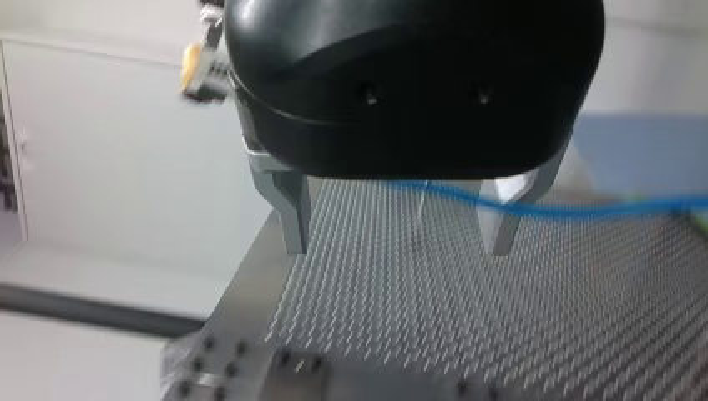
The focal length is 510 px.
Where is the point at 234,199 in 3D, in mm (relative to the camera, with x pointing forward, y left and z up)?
(1675, 413, 55)

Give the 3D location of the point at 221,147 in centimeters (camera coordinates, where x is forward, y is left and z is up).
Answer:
(160.0, 43.6, 21.5)

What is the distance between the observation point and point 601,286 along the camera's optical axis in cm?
71.9

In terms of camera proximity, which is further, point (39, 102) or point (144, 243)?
point (144, 243)

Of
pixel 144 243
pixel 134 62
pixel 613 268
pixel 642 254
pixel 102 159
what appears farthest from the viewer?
pixel 144 243

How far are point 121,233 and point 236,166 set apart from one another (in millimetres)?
494

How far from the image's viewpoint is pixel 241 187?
5.427 ft

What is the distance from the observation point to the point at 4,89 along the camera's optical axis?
155.6cm

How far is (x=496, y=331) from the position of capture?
1.894 feet

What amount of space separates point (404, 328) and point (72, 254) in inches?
63.75

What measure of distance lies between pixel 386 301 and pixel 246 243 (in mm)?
1219

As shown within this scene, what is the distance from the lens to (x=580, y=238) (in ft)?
2.851

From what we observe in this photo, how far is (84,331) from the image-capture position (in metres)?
1.470

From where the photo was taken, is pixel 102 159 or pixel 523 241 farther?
pixel 102 159

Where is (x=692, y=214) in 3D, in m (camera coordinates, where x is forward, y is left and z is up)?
(1.089, -0.711, 0.003)

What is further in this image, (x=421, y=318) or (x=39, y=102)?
(x=39, y=102)

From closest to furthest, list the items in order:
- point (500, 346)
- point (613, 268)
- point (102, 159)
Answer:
point (500, 346), point (613, 268), point (102, 159)

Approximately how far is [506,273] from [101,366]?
3.825 feet

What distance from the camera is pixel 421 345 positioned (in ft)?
1.746

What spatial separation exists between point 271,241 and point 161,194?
114.0cm

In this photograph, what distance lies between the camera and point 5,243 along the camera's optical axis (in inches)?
70.06

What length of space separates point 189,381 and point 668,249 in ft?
2.679

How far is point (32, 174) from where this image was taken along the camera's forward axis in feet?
5.487
